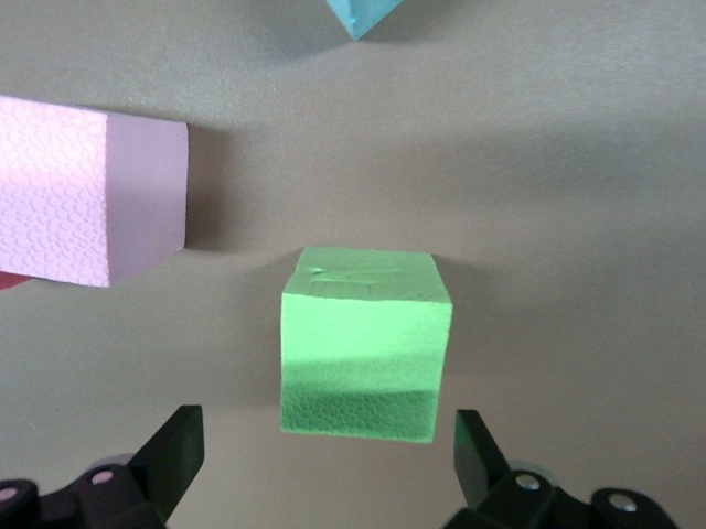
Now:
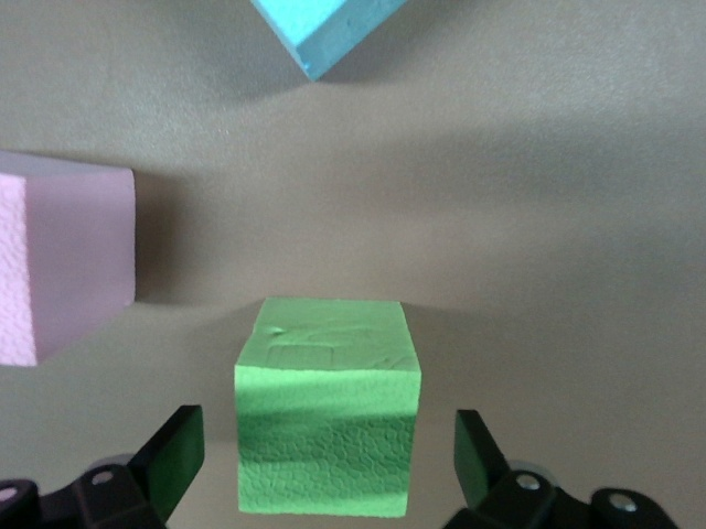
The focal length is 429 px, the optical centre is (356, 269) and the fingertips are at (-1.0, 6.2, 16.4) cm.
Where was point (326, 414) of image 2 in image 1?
[364, 342]
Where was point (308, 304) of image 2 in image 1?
[345, 252]
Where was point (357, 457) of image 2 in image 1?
[391, 384]
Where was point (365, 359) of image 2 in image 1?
[400, 293]
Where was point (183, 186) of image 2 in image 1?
[232, 140]
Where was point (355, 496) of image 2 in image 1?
[387, 421]
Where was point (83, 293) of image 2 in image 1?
[145, 229]
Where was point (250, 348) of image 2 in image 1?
[295, 281]
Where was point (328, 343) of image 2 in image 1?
[365, 281]
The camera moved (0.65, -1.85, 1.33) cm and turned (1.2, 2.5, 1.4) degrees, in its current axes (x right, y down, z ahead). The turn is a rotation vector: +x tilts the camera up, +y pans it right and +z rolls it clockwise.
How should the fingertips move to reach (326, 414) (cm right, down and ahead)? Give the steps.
Same point in image 1: (364, 342)
Lens distortion: small
Without the rotation = (364, 342) rotated by (-1.2, -2.5, -1.4) degrees = (347, 351)
Parallax in y = 351 - 414 = -63 px
Pixels from centre = 351 - 269 = 82 px
Depth = (focal length * move down - pixels from centre * move ahead) / parallax = (429 * (-1.85) - 82 * 1.33) / (-63) = (-793.65 - 109.06) / (-63) = -902.71 / (-63) = 14.3 cm
Right of the camera = (x - centre x) * depth / focal length = (326 - 356) * 14.3 / 429 = -1.0 cm
Down from the camera = (y - centre y) * depth / focal length = (414 - 269) * 14.3 / 429 = 4.8 cm
From the fingertips = (right, down, depth) - fingertips = (-1.0, 4.8, 14.3) - (-1.0, 6.2, 16.4) = (0.0, -1.4, -2.1) cm
Between the fingers? maybe
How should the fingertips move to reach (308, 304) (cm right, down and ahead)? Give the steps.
Same point in image 1: (345, 252)
Lens distortion: small
Without the rotation = (345, 252) rotated by (-1.2, -2.5, -1.4) degrees = (326, 261)
Parallax in y = 261 - 304 = -43 px
Pixels from centre = 261 - 269 = -8 px
Depth = (focal length * move down - pixels from centre * move ahead) / parallax = (429 * (-1.85) - (-8) * 1.33) / (-43) = (-793.65 - (-10.64)) / (-43) = -783.01 / (-43) = 18.2 cm
Right of the camera = (x - centre x) * depth / focal length = (308 - 356) * 18.2 / 429 = -2.0 cm
Down from the camera = (y - centre y) * depth / focal length = (304 - 269) * 18.2 / 429 = 1.5 cm
From the fingertips = (right, down, depth) - fingertips = (-2.0, 1.5, 18.2) - (-1.0, 6.2, 16.4) = (-1.0, -4.7, 1.8) cm
Between the fingers? no
